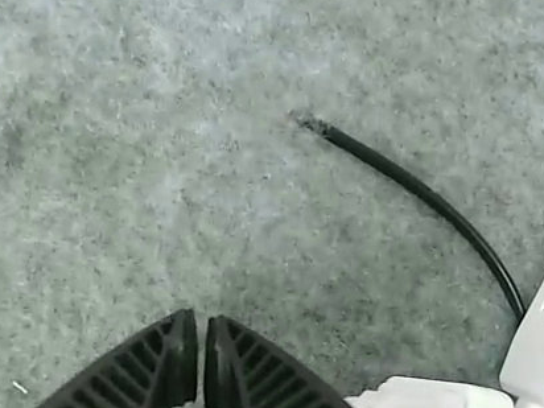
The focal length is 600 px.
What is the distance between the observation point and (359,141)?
19.2 cm

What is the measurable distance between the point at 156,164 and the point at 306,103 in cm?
5.2

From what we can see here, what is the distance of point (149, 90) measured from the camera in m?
0.180

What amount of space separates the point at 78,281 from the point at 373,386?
3.48 inches

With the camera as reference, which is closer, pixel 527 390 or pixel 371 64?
pixel 527 390

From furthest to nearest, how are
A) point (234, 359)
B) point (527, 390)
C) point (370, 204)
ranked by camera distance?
point (370, 204)
point (527, 390)
point (234, 359)

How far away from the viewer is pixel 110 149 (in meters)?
0.172

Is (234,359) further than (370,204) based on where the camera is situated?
No

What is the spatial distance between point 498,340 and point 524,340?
14 millimetres

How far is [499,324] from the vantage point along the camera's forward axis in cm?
18.7

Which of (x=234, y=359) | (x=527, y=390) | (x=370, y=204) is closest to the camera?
(x=234, y=359)

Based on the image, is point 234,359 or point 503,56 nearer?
point 234,359

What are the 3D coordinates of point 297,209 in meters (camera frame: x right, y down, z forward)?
(0.008, 0.002, 0.181)

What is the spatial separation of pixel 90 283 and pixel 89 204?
0.023 m

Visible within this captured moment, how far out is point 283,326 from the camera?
171mm

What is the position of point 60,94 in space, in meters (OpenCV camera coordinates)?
(-0.062, -0.032, 0.173)

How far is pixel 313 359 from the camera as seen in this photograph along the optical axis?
0.170 meters

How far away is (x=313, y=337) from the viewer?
17.2 cm

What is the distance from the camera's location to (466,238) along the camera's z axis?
7.54 inches

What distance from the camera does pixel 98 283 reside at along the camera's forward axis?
0.161 m

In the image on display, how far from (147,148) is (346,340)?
0.081 m

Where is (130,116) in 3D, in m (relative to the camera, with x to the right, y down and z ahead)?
(-0.042, -0.026, 0.176)
